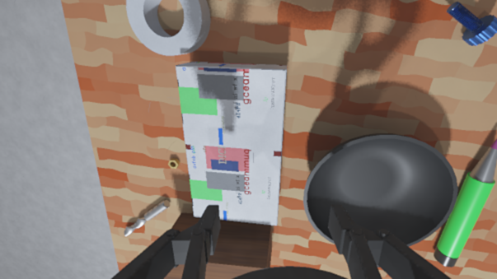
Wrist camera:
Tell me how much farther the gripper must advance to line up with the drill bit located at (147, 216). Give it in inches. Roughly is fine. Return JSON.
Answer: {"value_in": 4}
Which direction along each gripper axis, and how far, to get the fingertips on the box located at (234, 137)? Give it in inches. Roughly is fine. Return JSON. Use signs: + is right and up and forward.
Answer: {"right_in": -1, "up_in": 2, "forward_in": 2}
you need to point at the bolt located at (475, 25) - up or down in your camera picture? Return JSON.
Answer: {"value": "up"}
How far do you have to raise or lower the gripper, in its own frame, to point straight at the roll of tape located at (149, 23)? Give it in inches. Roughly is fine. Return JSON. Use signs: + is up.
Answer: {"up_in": 5}
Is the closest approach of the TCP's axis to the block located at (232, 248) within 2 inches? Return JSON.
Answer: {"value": false}
